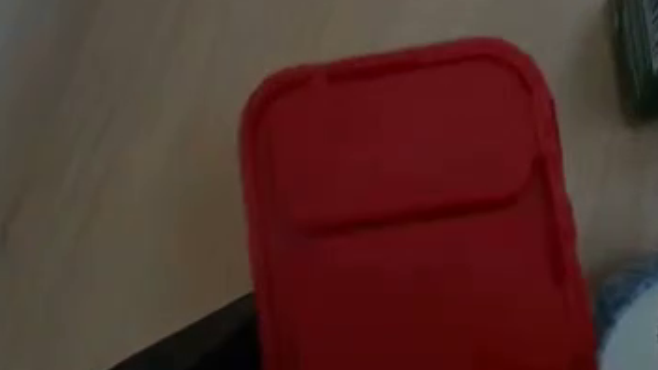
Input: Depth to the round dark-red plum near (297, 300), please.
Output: I can't find the round dark-red plum in this picture.
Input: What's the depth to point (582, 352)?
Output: Point (582, 352) lies at roughly 7.6 centimetres from the camera.
